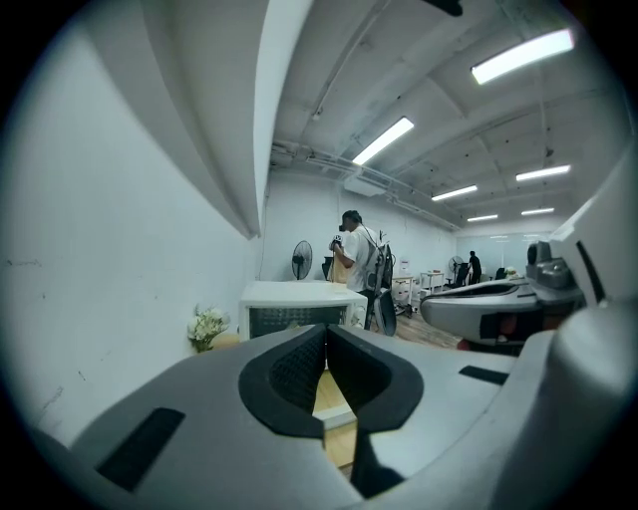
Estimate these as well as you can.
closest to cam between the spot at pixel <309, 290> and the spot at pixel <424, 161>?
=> The spot at pixel <309, 290>.
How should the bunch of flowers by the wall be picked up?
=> Hold it gently low down by the stems or base, so the petals aren't crushed.
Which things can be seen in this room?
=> There are people, a standing fan, ceiling lights, a white box-like object, pale flowers and grey gripper parts with black jaws.
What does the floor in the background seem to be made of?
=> It looks like wood or a wood-effect covering.
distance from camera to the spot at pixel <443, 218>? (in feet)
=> 15.5 ft.
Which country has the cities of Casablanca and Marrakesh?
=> Morocco
